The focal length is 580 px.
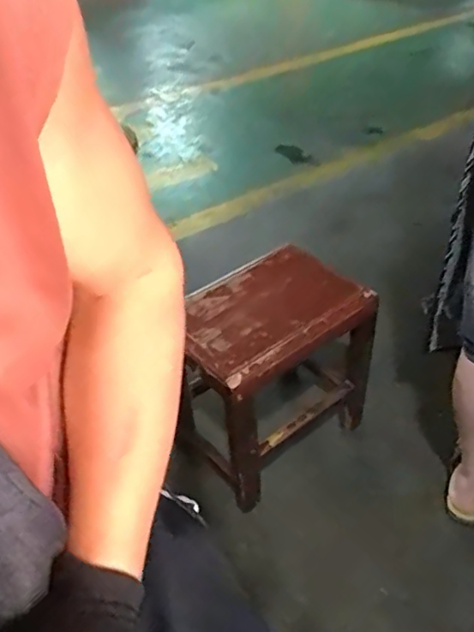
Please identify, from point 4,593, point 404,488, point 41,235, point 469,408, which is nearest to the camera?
point 41,235

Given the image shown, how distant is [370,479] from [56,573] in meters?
1.07

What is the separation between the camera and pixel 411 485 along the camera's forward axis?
4.142 ft

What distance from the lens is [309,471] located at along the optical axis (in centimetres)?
130.1

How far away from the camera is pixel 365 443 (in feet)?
4.36

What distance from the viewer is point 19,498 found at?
274mm

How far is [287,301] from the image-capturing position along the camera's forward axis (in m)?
1.06

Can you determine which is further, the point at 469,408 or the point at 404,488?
the point at 404,488

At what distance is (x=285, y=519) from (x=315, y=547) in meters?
0.09

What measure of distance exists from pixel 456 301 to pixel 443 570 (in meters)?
0.56

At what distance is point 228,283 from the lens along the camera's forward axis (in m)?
1.11

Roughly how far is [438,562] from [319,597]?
0.26m

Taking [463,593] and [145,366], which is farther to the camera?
[463,593]

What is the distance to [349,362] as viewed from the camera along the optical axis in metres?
1.22

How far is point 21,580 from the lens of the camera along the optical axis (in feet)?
0.97

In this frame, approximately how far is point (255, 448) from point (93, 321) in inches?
28.42

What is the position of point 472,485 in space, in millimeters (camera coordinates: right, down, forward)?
(469, 337, 1105)

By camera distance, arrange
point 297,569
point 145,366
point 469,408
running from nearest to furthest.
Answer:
point 145,366, point 469,408, point 297,569

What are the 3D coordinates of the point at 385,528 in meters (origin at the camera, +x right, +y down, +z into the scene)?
(0.322, 0.464, 1.211)

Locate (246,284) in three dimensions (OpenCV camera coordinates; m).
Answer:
(0.019, -0.056, 1.102)

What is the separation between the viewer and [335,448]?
1.33 m

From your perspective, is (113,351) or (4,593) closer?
(4,593)

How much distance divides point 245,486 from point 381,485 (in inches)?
13.92
